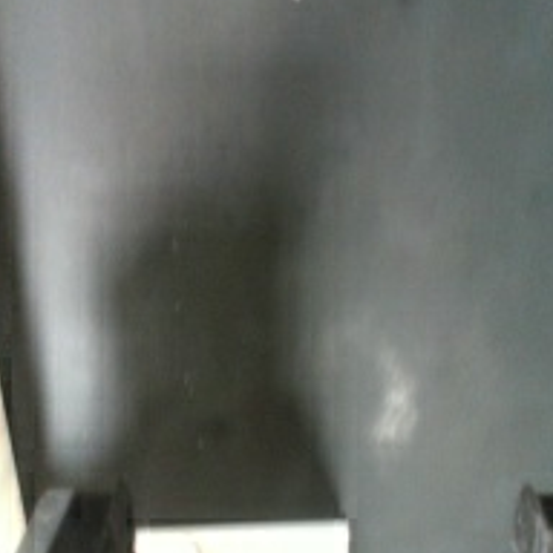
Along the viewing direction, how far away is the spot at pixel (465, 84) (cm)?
12.6
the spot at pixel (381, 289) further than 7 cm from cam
Yes
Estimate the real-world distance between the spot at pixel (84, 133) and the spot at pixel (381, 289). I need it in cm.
9.1
